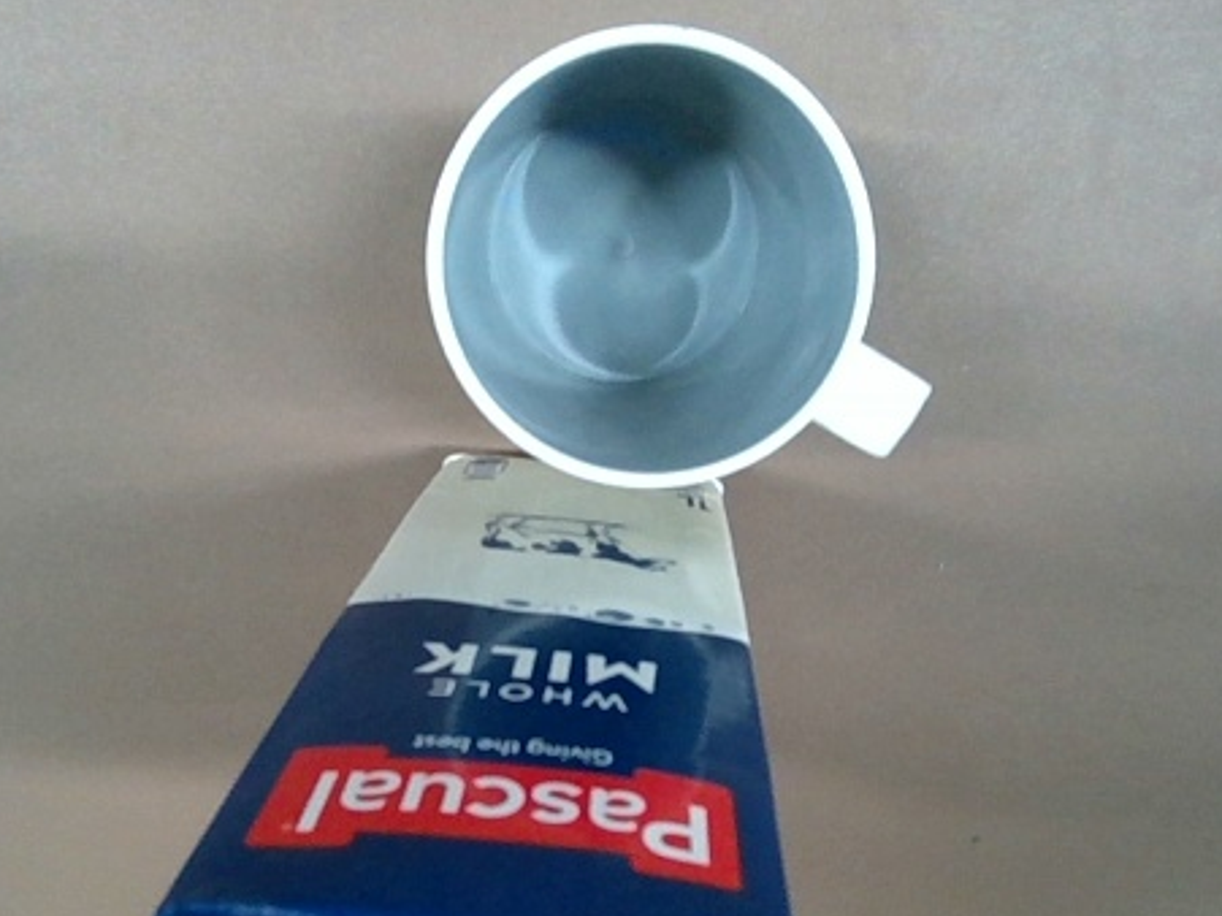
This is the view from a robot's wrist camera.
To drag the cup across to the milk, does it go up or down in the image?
down
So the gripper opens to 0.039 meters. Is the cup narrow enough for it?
nope
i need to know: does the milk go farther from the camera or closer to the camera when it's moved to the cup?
farther
